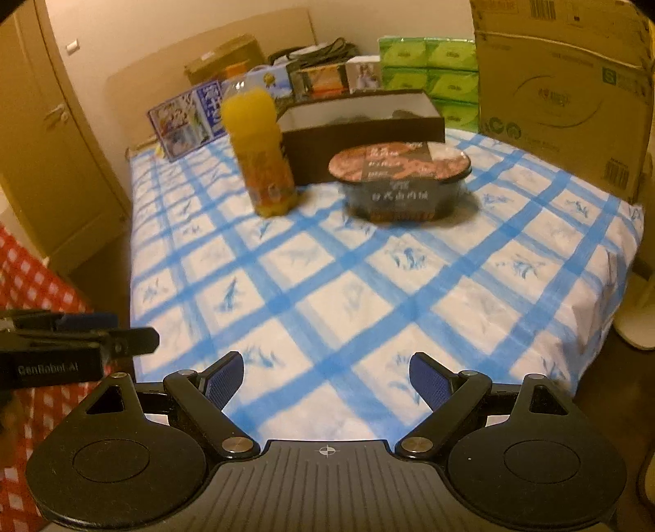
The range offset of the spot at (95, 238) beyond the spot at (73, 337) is 151.6 centimeters.
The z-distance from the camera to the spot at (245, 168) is 47.3 centimeters.
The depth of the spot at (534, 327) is 28.0 centimeters.
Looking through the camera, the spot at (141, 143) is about 135.6 centimeters away.
